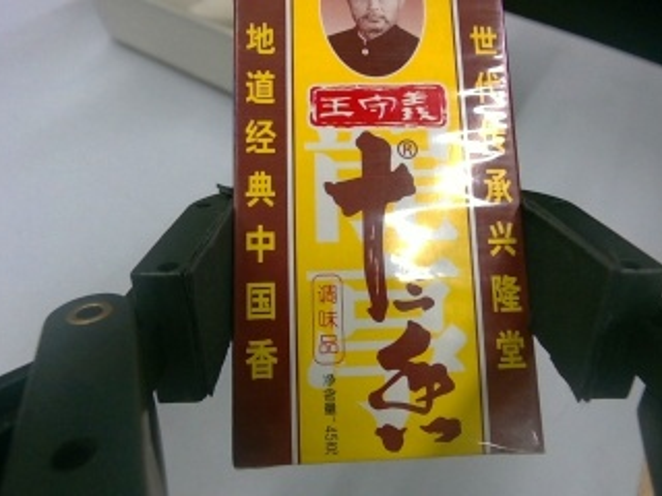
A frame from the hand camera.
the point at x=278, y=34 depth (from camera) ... 0.086 meters.
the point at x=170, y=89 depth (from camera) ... 0.280 meters.
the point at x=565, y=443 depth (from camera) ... 0.165 meters.
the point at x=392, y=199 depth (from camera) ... 0.081 meters.
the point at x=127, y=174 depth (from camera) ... 0.236 meters.
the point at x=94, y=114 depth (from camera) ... 0.262 meters.
